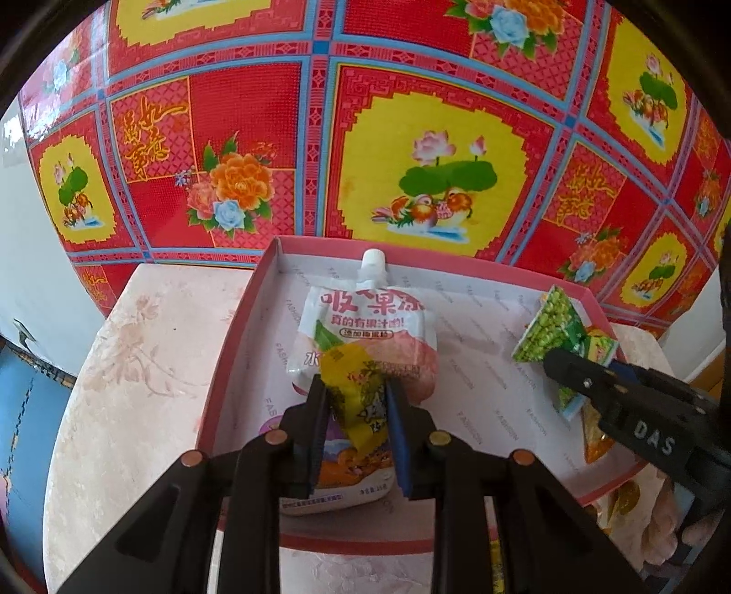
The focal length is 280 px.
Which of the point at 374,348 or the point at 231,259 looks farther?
the point at 231,259

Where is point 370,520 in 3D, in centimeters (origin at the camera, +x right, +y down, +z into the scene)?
(0.8, 9.6, 10.2)

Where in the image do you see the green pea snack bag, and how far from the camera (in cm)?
(548,329), 13.9 cm

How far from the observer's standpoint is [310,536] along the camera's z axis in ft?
0.307

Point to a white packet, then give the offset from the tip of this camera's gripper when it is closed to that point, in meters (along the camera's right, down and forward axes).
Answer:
[338,485], offset (-0.006, 0.036, -0.032)

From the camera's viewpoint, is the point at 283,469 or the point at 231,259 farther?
the point at 231,259

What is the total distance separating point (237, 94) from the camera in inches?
4.12

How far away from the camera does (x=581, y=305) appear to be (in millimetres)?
198

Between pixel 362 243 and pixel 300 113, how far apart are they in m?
0.093

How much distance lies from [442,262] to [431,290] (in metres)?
0.023

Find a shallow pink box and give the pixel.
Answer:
(238, 329)

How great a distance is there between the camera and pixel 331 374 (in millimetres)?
111

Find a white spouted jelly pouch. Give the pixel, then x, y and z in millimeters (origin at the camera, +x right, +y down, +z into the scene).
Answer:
[366,320], at (6, 4, 140)

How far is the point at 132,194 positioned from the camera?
141 millimetres

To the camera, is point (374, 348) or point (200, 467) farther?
point (374, 348)

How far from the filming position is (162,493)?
48mm

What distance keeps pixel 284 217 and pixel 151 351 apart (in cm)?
12.2

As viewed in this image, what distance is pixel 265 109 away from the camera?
0.373 feet

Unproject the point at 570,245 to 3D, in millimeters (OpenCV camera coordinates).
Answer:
(171, -52, 168)

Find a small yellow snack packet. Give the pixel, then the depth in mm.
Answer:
[361, 402], 107 mm

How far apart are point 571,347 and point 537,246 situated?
0.084 meters

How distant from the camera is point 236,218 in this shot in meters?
0.168
